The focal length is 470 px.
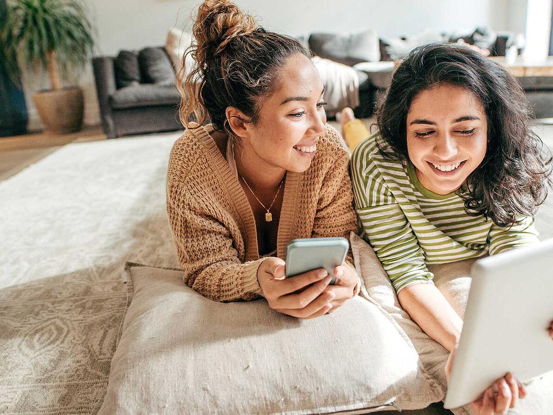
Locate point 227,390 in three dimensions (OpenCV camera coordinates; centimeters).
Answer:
(-9, 33, 85)

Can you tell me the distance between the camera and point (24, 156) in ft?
12.8

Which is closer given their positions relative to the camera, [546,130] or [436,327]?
[436,327]

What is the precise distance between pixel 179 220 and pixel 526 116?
2.87 feet

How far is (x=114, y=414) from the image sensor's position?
0.82 m

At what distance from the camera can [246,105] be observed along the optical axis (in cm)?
113

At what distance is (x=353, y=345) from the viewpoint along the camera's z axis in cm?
91

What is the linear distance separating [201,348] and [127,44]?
5.06 meters

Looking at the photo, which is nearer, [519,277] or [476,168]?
[519,277]

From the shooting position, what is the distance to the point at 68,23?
4.75 metres

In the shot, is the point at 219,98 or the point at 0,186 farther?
the point at 0,186

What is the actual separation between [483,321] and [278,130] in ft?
2.03

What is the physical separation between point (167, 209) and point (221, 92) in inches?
13.3

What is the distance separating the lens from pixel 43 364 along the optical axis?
3.89 ft

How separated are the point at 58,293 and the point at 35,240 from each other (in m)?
0.60

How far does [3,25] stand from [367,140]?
16.0 ft

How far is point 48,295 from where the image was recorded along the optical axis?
5.08 ft

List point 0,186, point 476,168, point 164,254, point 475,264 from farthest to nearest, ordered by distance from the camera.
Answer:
point 0,186 → point 164,254 → point 476,168 → point 475,264

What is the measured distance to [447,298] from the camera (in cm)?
115

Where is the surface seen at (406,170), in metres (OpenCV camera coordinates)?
(0.33, -0.10, 1.21)

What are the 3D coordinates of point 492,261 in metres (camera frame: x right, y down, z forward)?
(0.28, 0.07, 0.62)

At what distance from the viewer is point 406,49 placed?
15.1 feet

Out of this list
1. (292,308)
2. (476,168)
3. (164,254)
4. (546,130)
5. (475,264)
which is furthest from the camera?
(546,130)
